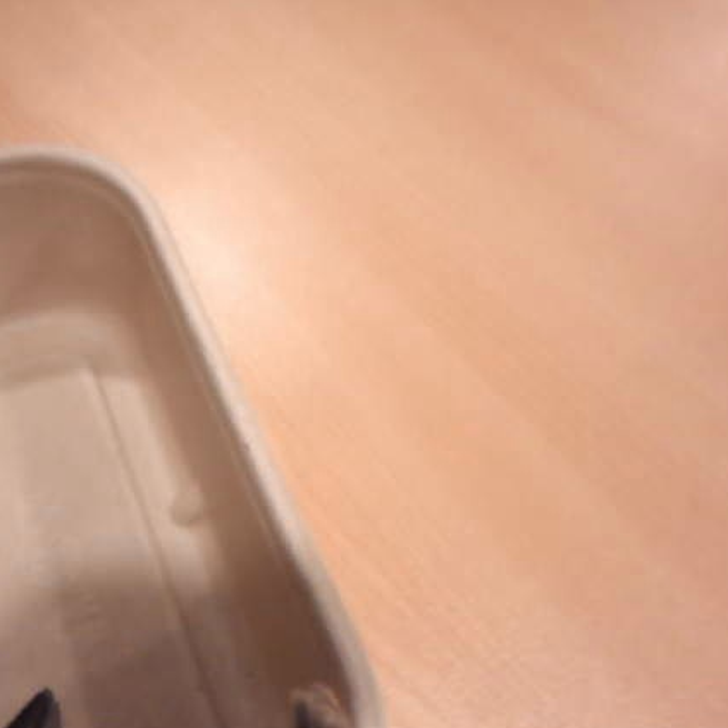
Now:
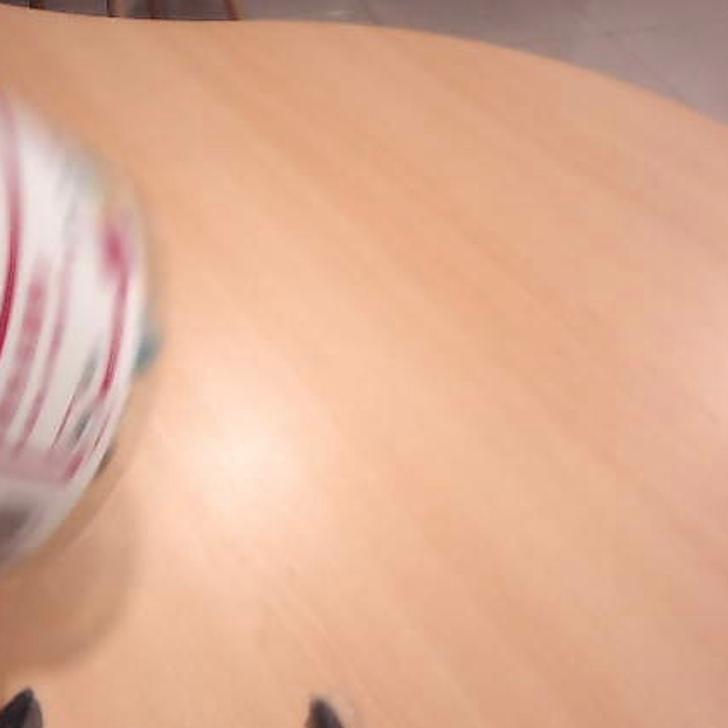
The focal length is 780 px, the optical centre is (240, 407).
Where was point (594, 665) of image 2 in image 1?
[464, 264]
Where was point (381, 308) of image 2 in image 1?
out of view
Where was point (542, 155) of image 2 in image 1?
out of view
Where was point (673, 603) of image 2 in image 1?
[567, 177]
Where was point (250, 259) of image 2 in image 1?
out of view
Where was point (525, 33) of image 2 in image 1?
out of view
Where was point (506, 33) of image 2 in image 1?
out of view
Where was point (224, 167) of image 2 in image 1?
out of view
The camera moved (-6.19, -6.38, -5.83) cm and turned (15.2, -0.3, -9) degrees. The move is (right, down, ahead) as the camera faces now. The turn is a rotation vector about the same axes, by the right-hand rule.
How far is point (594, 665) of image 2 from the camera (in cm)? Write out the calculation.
Match in image 1: (464, 264)
Lens distortion: small
Corrected for the turn = (464, 264) rotated by (-15.2, 0.3, 9) degrees = (470, 509)
Disparity in y = 509 - 665 = -156 px
Pixels from centre = 509 - 407 = 102 px
Depth = (focal length * move down - pixels from centre * move ahead) / disparity = (780 * (-6.38) - 102 * (-5.83)) / (-156) = (-4976.4 - (-594.66)) / (-156) = -4381.74 / (-156) = 28.1 cm
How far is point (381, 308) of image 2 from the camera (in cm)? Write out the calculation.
Match in image 1: out of view, so can't triangulate
Depth by eye ~ 41.7 cm
